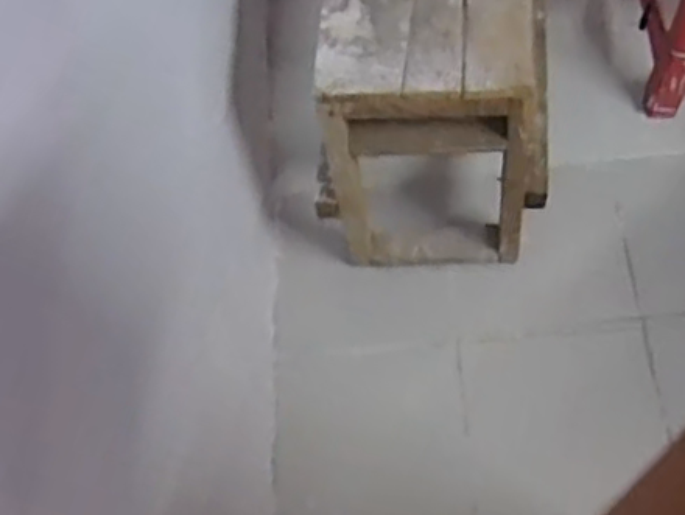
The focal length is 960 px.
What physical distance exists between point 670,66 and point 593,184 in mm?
260

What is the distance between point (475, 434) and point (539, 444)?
97 millimetres

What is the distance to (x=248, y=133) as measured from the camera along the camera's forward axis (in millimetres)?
1662

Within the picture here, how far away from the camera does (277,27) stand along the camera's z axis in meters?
1.611

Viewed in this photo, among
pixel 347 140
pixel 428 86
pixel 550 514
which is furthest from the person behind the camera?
pixel 550 514

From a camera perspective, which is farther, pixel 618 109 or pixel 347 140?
pixel 618 109

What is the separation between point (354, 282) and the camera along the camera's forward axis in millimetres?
1523

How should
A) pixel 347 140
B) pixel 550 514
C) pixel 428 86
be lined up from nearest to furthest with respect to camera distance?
pixel 428 86 → pixel 347 140 → pixel 550 514

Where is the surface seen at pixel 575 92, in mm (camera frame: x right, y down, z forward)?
(379, -267, 1522)

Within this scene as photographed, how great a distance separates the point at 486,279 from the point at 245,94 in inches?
20.14

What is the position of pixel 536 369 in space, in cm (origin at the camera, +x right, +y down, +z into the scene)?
(29.8, 17.1, 148.7)

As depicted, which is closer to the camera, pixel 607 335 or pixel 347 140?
pixel 347 140

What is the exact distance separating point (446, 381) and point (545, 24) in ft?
1.897

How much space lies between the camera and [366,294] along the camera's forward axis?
1.520 meters

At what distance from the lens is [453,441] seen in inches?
58.81

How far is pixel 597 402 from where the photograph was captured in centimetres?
147.2

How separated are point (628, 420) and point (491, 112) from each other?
0.592 m

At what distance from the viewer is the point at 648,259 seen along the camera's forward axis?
4.819ft

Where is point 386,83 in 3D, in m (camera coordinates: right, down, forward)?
(0.051, -0.201, 1.100)

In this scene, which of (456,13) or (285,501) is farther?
(285,501)

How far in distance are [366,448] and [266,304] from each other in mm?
263

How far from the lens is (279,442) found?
149.4 cm

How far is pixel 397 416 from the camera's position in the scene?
1.502 m
